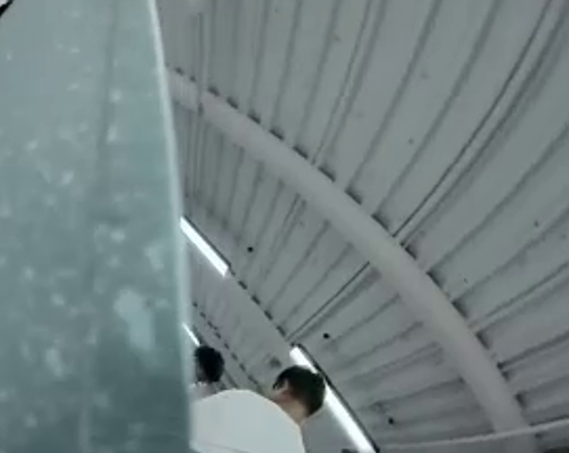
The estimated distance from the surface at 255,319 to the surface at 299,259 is 148 cm.
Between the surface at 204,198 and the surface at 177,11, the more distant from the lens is the surface at 204,198.
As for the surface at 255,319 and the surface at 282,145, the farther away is the surface at 255,319.
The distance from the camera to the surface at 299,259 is 309 cm.
